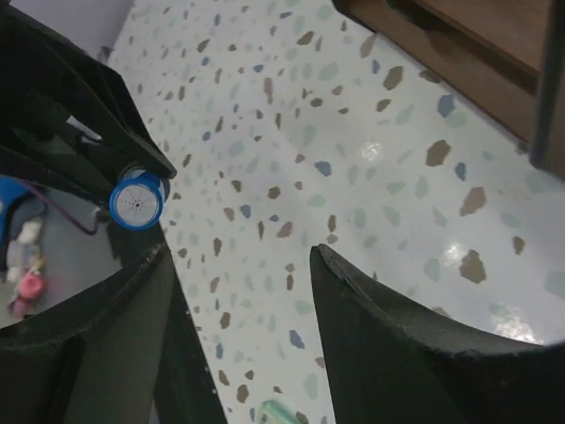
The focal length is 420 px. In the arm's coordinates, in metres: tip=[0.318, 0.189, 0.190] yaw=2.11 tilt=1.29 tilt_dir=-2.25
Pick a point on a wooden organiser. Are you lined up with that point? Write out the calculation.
Wooden organiser: pixel (482, 8)
Spot straight below the gripper: (459, 273)
Offset right in the picture ≈ 0.062 m
Offset up in the picture ≈ 0.108 m
Picture right, in the arm's axes = (cos(yaw), sin(yaw)) = (cos(2.11), sin(2.11)) = (-0.513, 0.858)
Picture up, in the arm's axes = (-sin(yaw), cos(yaw)) = (-0.858, -0.513)
Move = offset right × picture right + offset up × picture up = 0.062 × (-0.513, 0.858) + 0.108 × (-0.858, -0.513) = (-0.124, -0.002) m
Goal = tip + move = (0.318, 0.189) + (-0.124, -0.002) = (0.194, 0.187) m
Length of the move = √((-0.124)² + (-0.002)²) = 0.124 m
Lined up (within 0.02 m)? 0.124 ≥ 0.02, so no
